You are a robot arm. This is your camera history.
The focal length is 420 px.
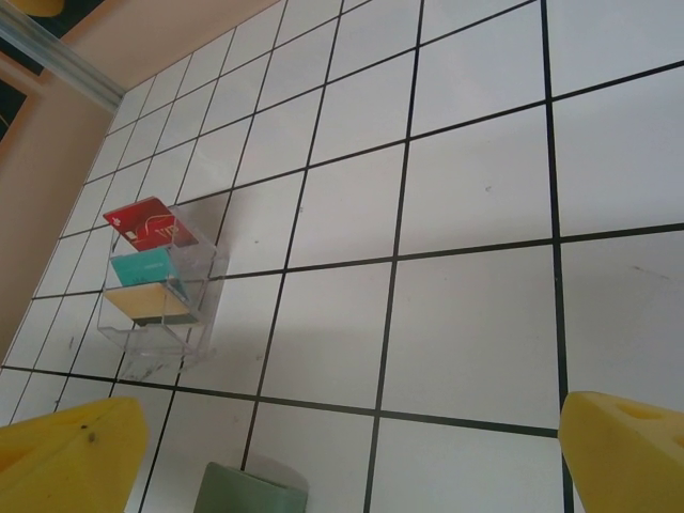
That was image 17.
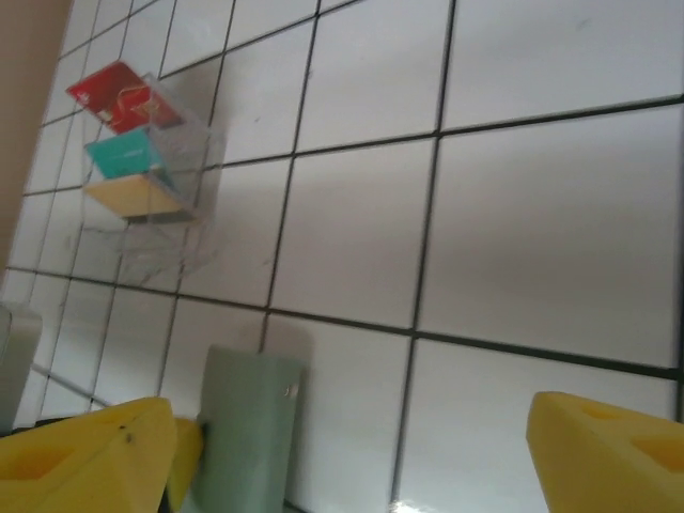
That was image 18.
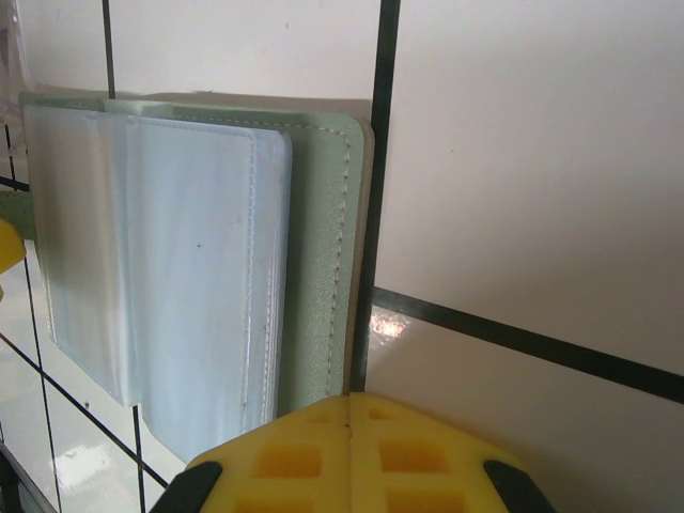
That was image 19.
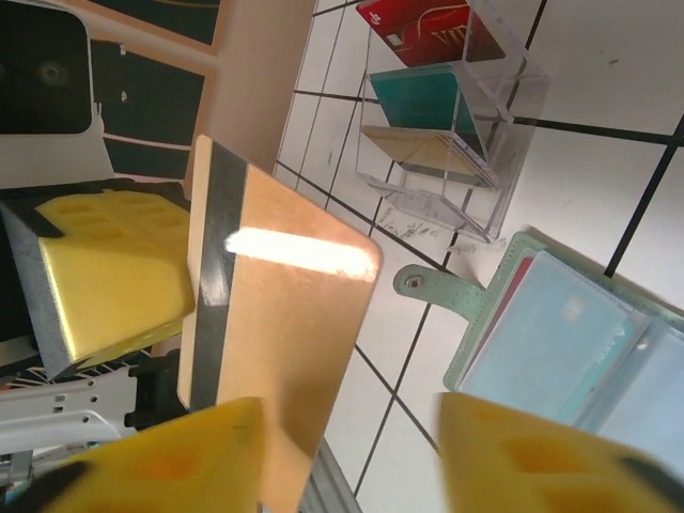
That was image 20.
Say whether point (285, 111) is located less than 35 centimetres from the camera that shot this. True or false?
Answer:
False
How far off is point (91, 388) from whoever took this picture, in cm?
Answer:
40.4 centimetres
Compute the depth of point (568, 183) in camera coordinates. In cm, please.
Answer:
20.9 centimetres
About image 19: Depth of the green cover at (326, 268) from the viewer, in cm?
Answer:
8.5 centimetres
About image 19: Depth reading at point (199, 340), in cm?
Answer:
10.6 centimetres
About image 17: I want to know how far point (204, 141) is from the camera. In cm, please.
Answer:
51.4 centimetres
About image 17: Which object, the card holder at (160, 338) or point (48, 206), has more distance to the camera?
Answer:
Point (48, 206)
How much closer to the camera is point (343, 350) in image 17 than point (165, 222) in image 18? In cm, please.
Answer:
4.5 centimetres
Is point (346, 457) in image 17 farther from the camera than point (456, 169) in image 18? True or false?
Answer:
True
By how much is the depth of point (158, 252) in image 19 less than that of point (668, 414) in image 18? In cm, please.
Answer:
2.9 centimetres
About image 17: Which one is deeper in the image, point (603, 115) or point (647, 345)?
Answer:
Point (603, 115)
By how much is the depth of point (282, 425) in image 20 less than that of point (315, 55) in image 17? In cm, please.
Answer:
35.1 centimetres
